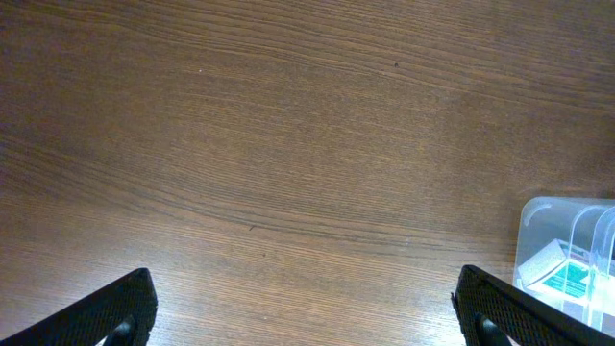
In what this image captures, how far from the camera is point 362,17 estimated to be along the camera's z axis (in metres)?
0.29

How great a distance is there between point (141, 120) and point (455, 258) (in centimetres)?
33.8

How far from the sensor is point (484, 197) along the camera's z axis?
1.000 feet

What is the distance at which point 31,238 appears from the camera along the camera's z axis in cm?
31.6

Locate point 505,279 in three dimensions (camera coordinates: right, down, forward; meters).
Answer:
(0.198, 0.106, 0.312)

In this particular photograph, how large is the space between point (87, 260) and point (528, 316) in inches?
14.83

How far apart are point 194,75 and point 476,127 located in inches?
10.84

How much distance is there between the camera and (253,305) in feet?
1.04

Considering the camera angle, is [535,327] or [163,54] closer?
[535,327]

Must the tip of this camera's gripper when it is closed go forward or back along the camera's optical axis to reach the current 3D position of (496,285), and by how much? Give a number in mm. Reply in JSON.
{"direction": "back", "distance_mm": 18}

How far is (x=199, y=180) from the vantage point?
30.8 cm

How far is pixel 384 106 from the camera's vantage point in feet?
0.98

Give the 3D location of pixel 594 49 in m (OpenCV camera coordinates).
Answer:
(0.268, -0.117, 0.291)

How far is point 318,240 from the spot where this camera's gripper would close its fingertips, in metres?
0.22

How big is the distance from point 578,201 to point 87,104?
49.1 centimetres

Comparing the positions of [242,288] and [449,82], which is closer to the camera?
[449,82]

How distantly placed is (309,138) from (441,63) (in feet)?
0.47

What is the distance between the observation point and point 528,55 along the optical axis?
29.2cm

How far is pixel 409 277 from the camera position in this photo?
313 millimetres

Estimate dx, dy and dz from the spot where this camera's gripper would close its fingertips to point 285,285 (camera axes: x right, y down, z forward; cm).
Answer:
(-2.3, 8.0, 22.1)

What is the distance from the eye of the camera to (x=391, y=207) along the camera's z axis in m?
0.31

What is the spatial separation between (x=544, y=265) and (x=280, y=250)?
0.25 m

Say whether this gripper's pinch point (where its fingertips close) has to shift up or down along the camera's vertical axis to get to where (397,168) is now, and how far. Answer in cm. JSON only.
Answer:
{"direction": "up", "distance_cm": 3.9}

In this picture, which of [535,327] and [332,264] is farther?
[332,264]

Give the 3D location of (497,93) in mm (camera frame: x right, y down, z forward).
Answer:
(180, -77, 296)
